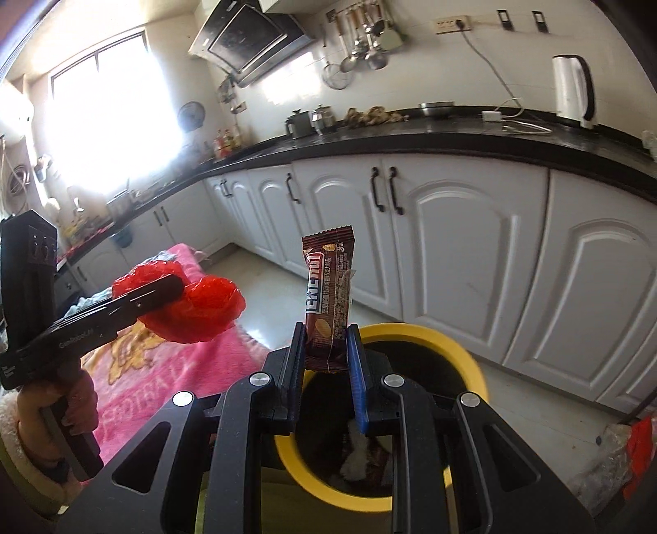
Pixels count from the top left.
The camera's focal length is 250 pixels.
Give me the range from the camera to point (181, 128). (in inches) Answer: 71.4 inches.
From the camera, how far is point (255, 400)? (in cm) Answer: 6.9 centimeters.
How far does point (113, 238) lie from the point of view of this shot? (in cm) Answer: 130.1 centimeters.
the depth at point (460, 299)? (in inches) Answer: 24.6 inches.
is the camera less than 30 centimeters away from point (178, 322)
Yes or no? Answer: Yes.
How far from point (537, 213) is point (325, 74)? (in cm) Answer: 122.4 centimeters.
